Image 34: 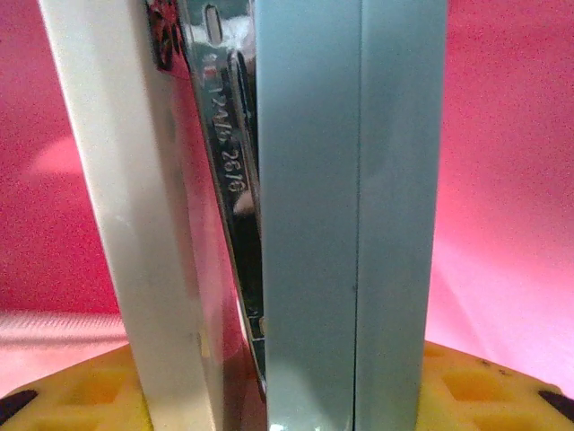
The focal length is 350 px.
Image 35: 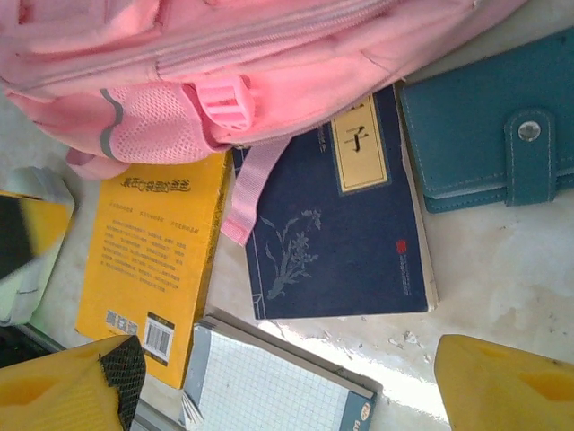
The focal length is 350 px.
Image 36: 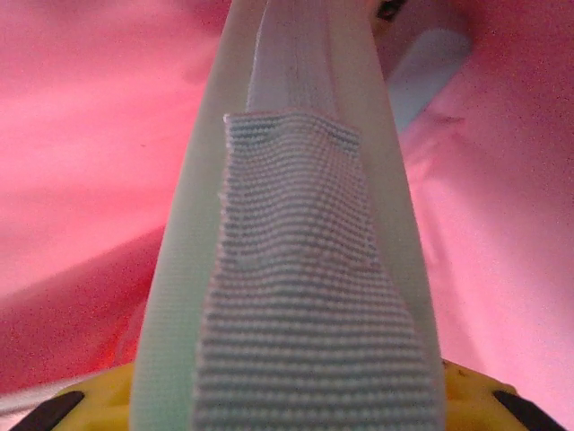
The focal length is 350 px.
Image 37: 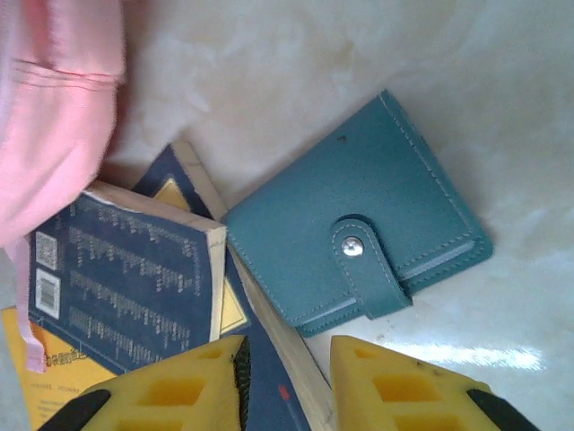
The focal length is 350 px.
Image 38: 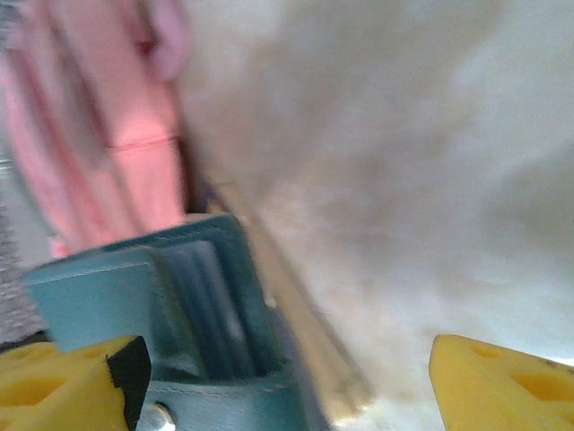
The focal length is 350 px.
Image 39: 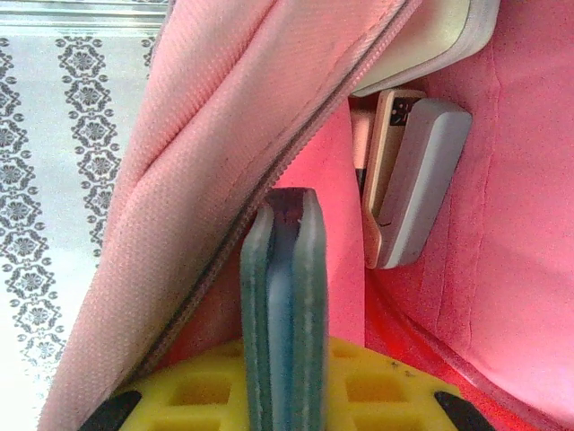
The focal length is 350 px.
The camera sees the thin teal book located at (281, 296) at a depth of 2.2in.
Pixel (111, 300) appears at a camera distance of 2.6in.
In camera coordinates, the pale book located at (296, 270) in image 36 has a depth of 2.2in.
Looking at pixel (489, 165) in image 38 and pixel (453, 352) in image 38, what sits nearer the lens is pixel (453, 352) in image 38.
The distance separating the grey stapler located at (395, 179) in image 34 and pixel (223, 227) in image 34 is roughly 1.4in.
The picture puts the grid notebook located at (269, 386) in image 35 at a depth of 10.1in.
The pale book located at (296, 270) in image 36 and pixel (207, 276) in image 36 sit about 0.6in from each other.
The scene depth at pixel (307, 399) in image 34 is 2.4in.
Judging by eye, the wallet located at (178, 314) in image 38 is 3.6in from the camera.
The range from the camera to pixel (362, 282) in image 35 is 8.5in.
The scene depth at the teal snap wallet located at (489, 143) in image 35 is 7.5in.
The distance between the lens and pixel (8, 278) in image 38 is 28.5in.
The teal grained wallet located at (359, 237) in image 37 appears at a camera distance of 5.9in.
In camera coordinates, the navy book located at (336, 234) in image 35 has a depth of 9.0in.
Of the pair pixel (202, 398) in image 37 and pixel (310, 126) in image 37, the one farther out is pixel (310, 126) in image 37.
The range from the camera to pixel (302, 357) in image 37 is 7.4in.
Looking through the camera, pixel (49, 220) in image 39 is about 23.3in away.
